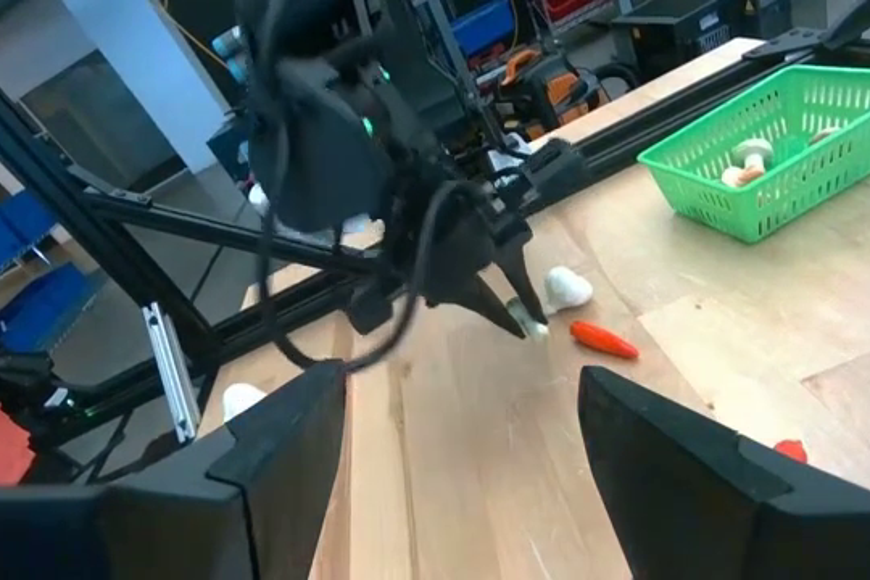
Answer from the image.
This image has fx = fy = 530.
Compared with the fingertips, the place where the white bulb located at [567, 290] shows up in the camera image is higher.
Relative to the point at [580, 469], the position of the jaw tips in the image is higher.
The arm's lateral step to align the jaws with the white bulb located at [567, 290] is 10.5 cm to the right.
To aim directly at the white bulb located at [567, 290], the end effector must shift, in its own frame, down.
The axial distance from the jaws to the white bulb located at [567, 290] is 27.9 cm.
